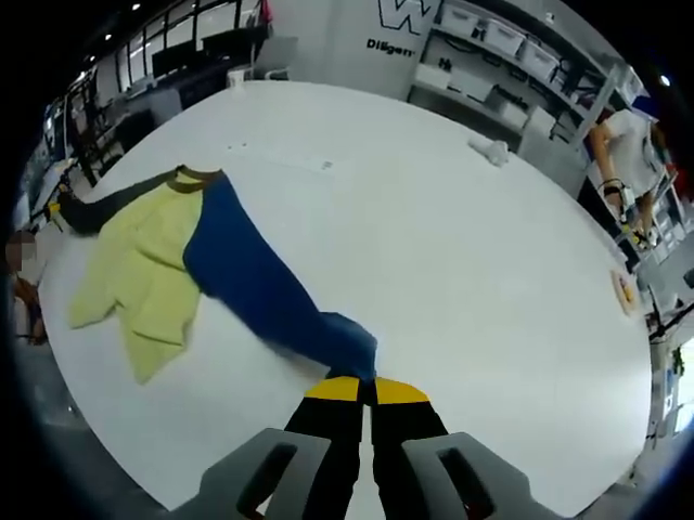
Query: camera to the white table at (454, 238) distance pls
[a] 167 millimetres [b] 343 millimetres [c] 117 millimetres [d] 239 millimetres
Result: [b]
Query: Identify whichever of the brown collar at (195, 180) and the blue sleeve at (259, 290) lies farther from the camera.
[a] the blue sleeve [b] the brown collar
Result: [b]
Query: Answer this for the image: the spot at (311, 206) closer to the camera than the spot at (470, 381)?
[a] No [b] Yes
Result: [a]
